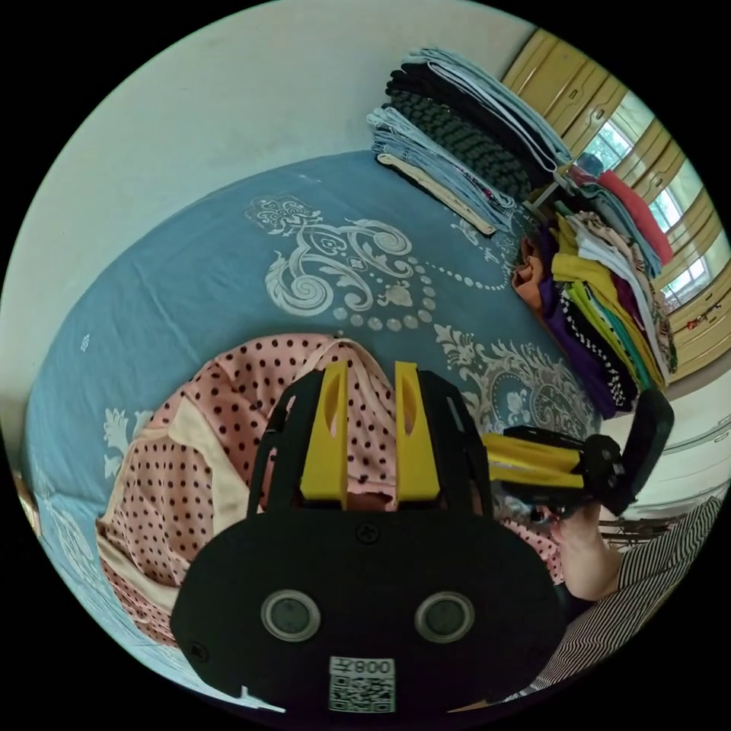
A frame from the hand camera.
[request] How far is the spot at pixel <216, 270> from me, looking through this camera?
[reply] About 206 millimetres.
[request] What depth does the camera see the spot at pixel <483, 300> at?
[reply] Somewhere near 292 millimetres.
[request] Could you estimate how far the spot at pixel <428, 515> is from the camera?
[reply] The depth is 50 millimetres.
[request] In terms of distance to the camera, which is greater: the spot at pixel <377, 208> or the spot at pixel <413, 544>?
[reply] The spot at pixel <377, 208> is further.
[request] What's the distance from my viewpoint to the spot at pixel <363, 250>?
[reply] 265 millimetres from the camera.
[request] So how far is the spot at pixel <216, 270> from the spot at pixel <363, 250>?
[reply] Looks like 193 millimetres.
